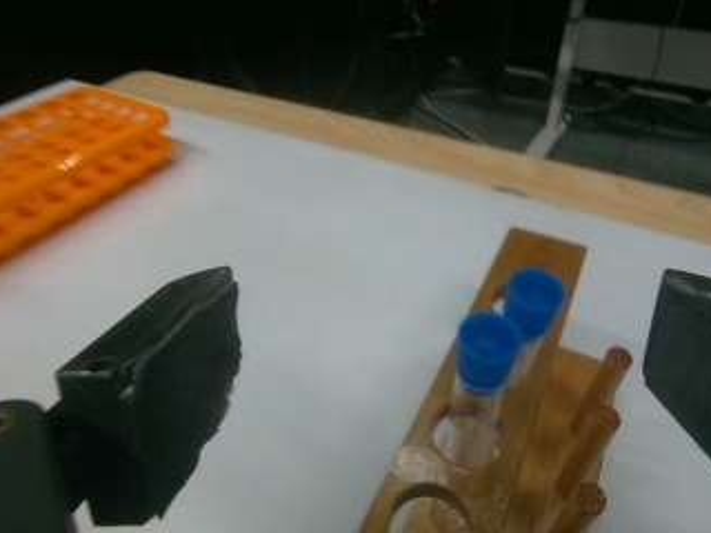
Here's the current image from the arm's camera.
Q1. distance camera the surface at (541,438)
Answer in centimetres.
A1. Maybe 21.4 cm.

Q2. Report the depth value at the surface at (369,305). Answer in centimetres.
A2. Roughly 30.3 cm.

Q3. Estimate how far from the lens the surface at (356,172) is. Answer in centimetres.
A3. Approximately 41.8 cm.

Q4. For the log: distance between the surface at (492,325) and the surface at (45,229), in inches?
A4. Looks like 15.0 in.

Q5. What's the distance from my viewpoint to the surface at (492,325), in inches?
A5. Somewhere near 4.9 in.

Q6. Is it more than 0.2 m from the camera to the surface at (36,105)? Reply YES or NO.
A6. YES

